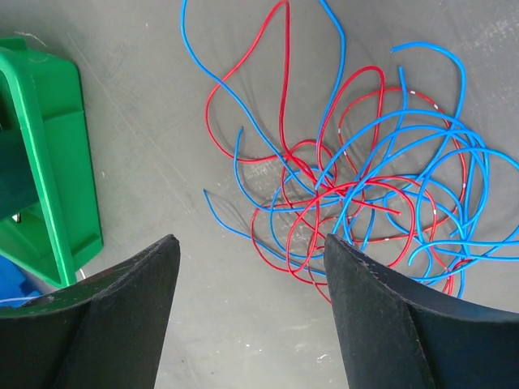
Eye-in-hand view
end effector tip to the green tray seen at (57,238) distance	9.4 in.
